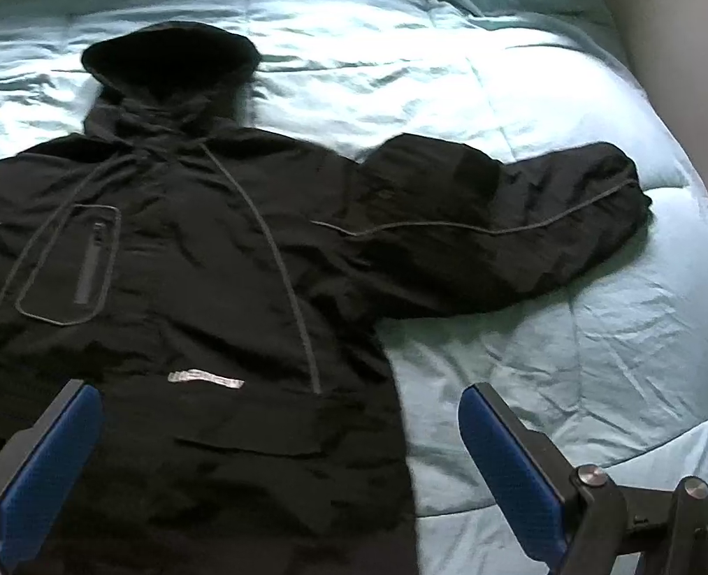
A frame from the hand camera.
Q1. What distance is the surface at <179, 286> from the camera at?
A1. Approximately 43.0 centimeters

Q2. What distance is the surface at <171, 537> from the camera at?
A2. Approximately 29.4 centimeters

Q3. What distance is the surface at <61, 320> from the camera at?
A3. Approximately 37.1 centimeters

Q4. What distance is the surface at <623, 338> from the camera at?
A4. Approximately 44.8 centimeters

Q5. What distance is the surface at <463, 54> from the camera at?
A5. Approximately 65.6 centimeters

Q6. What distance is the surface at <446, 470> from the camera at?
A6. Approximately 39.9 centimeters

